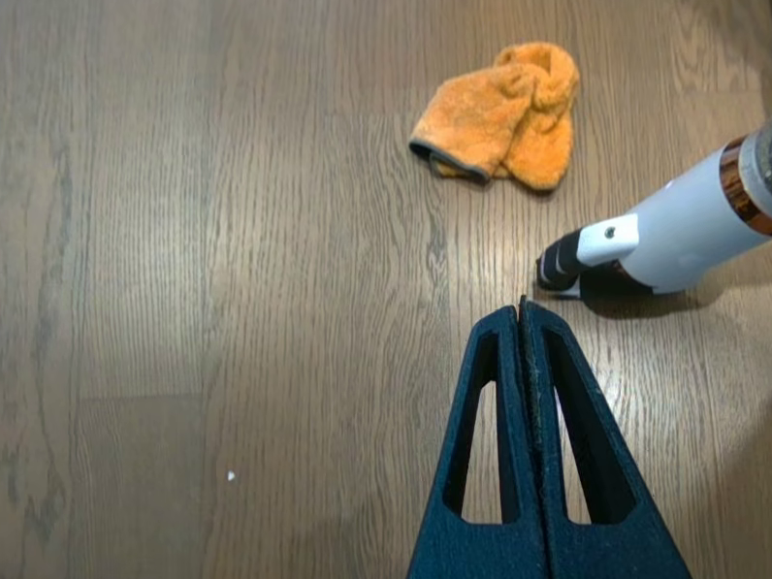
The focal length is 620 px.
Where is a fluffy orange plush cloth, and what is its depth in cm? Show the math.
Location: (494, 132)
Edges: (430, 101), (571, 120)
Span in the image = √((571 - 430)² + (120 - 101)²) = 142 px
Physical span ≈ 15.0 cm
Distance from the camera = focal length × physical span / span in the image = 620 × 15.0 / 142 = 65.5 cm
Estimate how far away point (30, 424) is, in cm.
62.7
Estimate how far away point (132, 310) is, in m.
0.645
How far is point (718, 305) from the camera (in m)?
0.634
